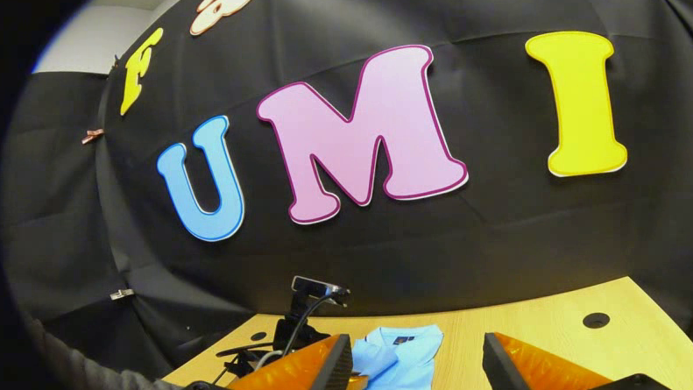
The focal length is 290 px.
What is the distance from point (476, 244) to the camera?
0.47 metres

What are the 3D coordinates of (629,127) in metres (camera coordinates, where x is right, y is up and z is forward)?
(0.498, 0.161, 0.301)

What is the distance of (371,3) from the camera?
43.8 cm

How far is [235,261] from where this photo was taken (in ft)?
2.24

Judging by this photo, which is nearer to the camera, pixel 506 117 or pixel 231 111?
pixel 506 117

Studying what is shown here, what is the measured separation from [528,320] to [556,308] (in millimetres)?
68

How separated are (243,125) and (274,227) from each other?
0.848ft

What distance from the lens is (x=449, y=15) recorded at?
390 mm

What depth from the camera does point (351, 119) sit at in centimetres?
49.2

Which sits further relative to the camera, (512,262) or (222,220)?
(222,220)

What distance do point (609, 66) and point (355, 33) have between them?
0.49 meters

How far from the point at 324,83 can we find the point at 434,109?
212 millimetres

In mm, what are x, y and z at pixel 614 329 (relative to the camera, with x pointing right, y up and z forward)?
(409, -242, 239)

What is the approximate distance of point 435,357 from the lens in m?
0.39

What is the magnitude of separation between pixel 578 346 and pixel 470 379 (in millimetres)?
184

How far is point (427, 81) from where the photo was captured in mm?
435

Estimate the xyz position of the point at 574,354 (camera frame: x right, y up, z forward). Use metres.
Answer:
(0.318, -0.268, 0.244)

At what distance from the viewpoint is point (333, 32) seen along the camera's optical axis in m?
0.47

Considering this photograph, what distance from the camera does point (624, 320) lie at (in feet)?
0.79

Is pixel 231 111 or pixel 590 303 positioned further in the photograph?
pixel 231 111

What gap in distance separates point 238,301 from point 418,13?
36.56 inches
